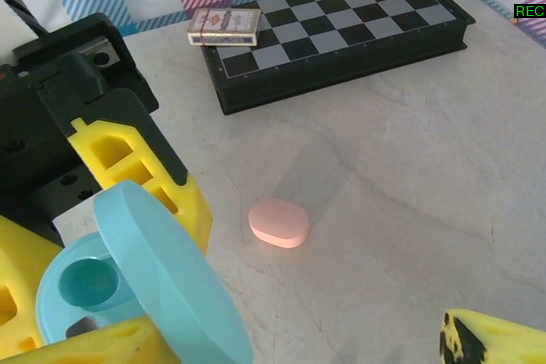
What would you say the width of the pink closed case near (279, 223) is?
approx. 2.4 inches
